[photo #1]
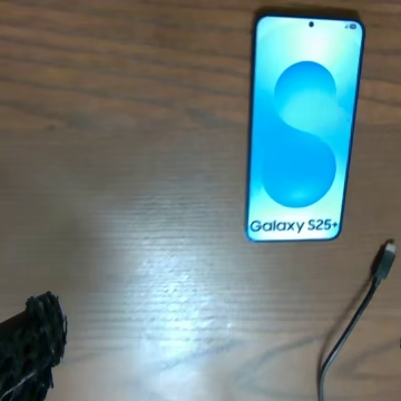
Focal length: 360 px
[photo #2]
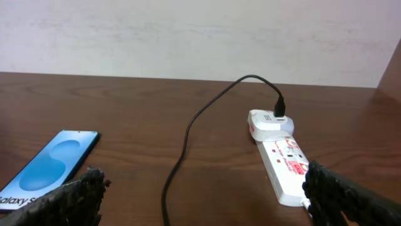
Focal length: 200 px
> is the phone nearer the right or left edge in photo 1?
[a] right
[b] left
a
